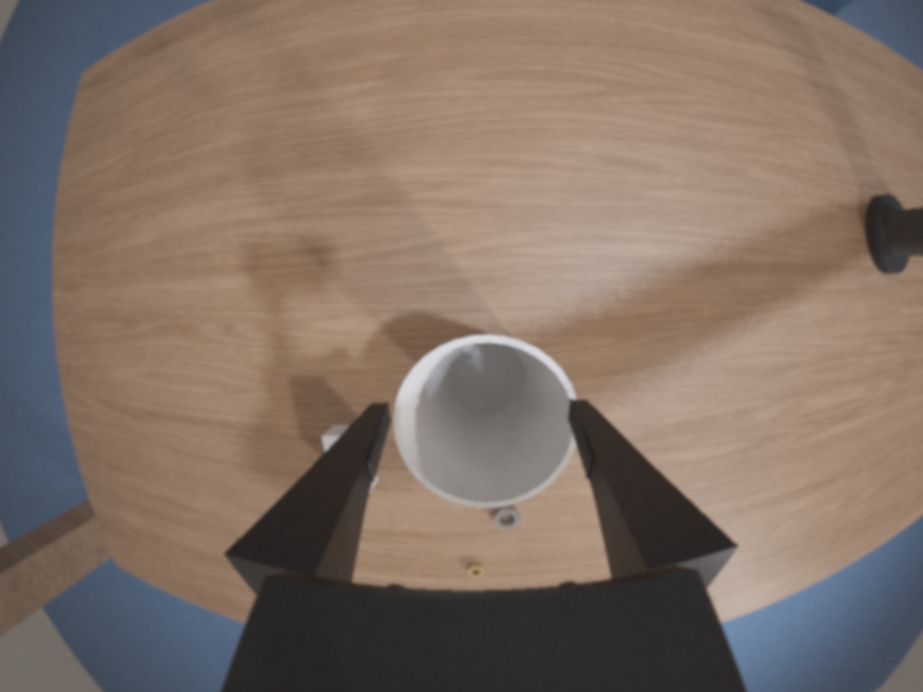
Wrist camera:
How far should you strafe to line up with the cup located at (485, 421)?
0.6 centimeters to the right
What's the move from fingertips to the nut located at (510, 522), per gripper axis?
2.8 centimeters to the right / 17.0 centimeters down / 6.9 centimeters forward
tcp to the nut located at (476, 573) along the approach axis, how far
5.3 centimeters
